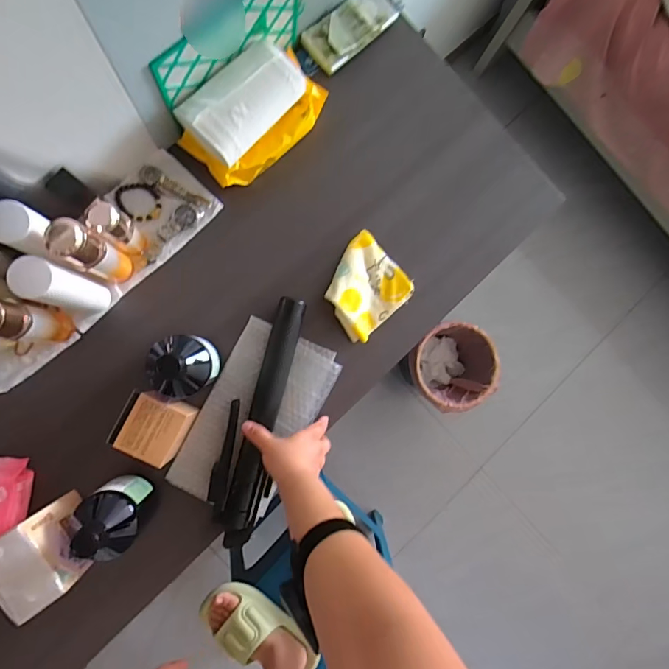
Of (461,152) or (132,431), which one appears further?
(461,152)

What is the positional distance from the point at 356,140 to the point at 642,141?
3.563ft

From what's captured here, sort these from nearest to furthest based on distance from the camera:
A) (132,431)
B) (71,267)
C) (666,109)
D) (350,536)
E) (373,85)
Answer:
(350,536), (71,267), (132,431), (373,85), (666,109)

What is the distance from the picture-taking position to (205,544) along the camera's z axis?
60.0 centimetres

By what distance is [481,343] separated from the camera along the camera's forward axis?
47.85 inches

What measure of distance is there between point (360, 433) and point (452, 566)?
903 millimetres

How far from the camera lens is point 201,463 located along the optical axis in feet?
1.985

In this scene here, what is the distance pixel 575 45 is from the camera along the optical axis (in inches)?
48.16

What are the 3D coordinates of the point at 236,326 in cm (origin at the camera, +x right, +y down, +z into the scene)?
(-14.7, -1.2, 64.8)

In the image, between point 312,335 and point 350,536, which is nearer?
point 350,536

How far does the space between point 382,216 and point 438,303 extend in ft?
0.546

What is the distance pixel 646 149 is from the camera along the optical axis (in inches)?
50.16

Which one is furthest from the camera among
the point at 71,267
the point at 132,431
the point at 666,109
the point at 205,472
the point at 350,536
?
the point at 666,109

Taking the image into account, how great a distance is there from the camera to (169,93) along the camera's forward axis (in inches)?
21.16

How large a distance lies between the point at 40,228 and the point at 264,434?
0.339 meters

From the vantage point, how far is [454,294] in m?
0.681

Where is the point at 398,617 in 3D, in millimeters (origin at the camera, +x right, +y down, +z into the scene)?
(42, 188, 286)

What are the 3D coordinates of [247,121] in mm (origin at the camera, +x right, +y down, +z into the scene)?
(-114, -280, 563)

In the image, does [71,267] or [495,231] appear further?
[495,231]

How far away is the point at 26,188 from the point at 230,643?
0.835 meters

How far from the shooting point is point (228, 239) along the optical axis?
646mm

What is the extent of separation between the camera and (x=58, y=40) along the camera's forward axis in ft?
1.255

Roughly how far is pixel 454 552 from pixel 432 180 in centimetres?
186.0
